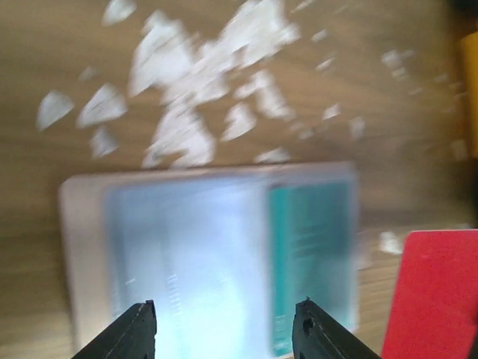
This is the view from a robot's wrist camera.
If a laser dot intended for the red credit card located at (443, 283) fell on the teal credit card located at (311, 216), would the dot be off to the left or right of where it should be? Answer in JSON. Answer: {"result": "left"}
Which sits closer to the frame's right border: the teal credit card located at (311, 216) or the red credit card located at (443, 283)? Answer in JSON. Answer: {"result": "the red credit card"}
